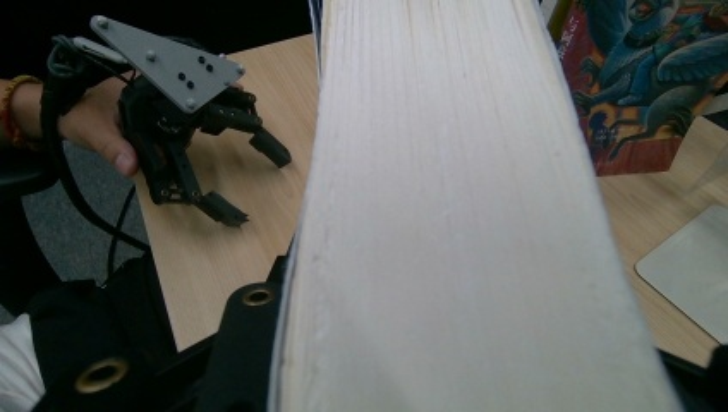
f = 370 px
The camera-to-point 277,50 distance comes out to 50.1 centimeters.
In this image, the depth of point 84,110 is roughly 30.3 centimeters.
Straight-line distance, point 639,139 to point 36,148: 56.0 centimeters.
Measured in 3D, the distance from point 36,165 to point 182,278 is 18.7 centimeters.
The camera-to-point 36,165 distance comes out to 33.8 centimeters.
